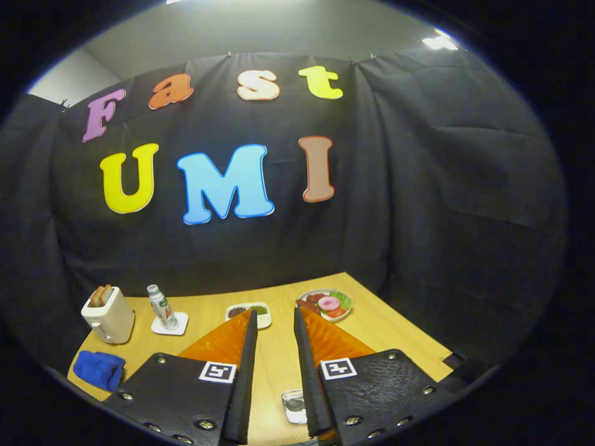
Say the depth of the white plate at (327, 303).
Options: 141 centimetres | 64 centimetres | 311 centimetres

64 centimetres

Compare the small bottle at (163, 306) with the spot at pixel (111, 170): which one is closer to the camera?
Options: the spot at pixel (111, 170) | the small bottle at (163, 306)

the small bottle at (163, 306)

Roughly how far is the small white rectangular dish at (264, 318) from the spot at pixel (204, 144) in the actual scene?
Options: 42 centimetres | 75 centimetres | 242 centimetres | 135 centimetres

75 centimetres

Say how much deeper the spot at pixel (160, 276) sits than the wooden table at (276, 359).
Options: 15 centimetres | 23 centimetres

23 centimetres

Quick check: how far is the white plate at (327, 303) from the wooden table at (276, 359)?
Options: 67 centimetres | 20 centimetres | 30 centimetres | 45 centimetres

30 centimetres

